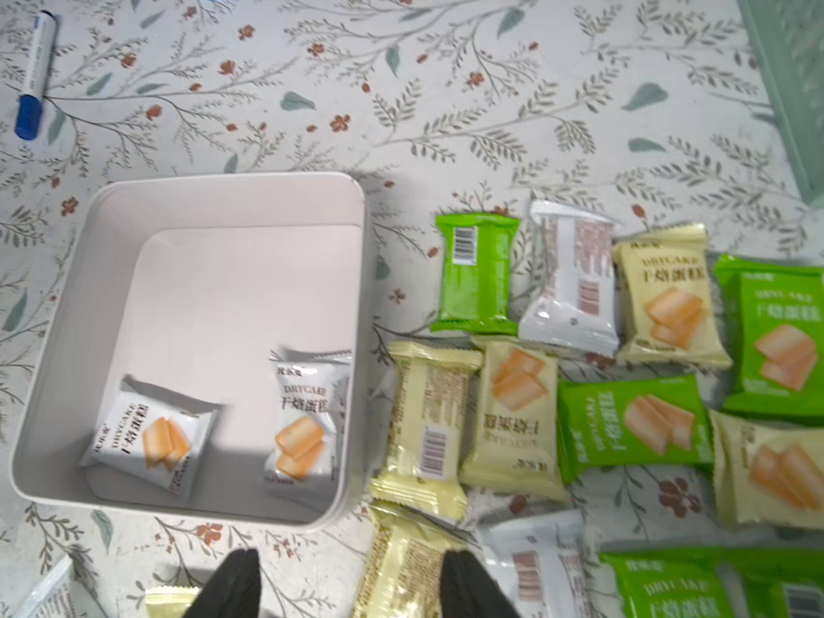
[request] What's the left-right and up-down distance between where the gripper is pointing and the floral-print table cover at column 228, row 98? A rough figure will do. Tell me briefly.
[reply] That's 11 centimeters to the left and 10 centimeters up.
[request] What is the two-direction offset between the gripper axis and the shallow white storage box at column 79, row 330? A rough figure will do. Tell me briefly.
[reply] You'd move 18 centimeters to the left and 3 centimeters down.
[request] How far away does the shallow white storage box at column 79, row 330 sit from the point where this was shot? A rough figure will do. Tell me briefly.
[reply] It's roughly 27 centimeters from the lens.
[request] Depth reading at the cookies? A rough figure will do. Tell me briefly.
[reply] Somewhere near 22 centimeters.
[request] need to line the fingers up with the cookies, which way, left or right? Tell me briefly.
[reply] My answer: right.
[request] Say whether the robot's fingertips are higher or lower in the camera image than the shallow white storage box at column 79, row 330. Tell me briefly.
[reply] The robot's fingertips are lower in the camera image.
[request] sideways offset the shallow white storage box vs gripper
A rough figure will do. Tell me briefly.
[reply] 18 centimeters to the left, roughly.
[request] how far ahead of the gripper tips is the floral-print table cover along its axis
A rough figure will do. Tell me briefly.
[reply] 35 centimeters from the fingertips.
